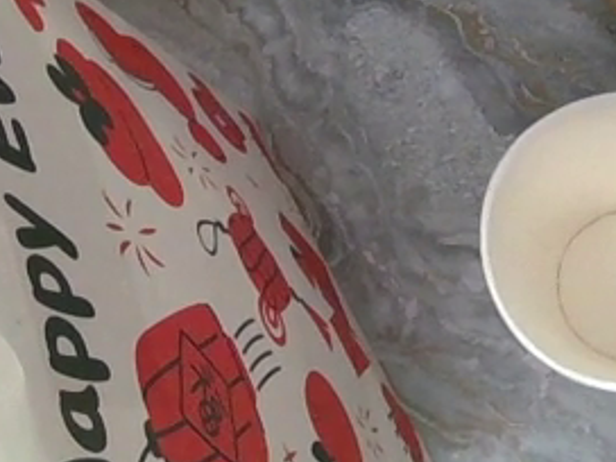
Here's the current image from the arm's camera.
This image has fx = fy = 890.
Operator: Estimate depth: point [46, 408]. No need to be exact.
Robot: 6 in
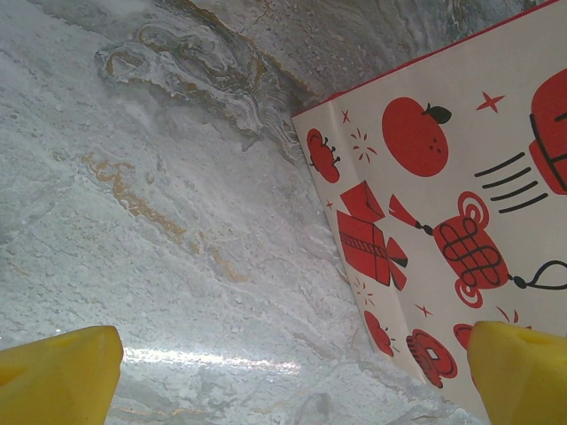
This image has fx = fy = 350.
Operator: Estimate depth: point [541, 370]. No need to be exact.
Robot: 3 in
